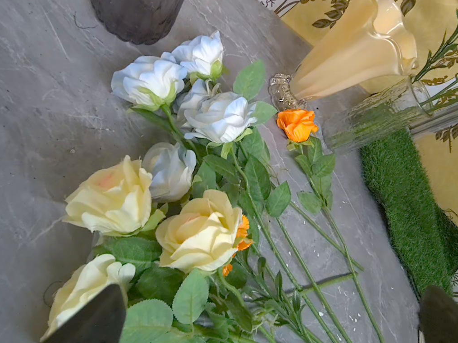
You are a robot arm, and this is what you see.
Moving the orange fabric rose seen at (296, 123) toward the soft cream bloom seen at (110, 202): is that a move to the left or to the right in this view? left
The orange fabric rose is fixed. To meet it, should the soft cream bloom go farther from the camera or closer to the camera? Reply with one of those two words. farther
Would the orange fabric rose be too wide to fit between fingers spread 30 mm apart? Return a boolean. true
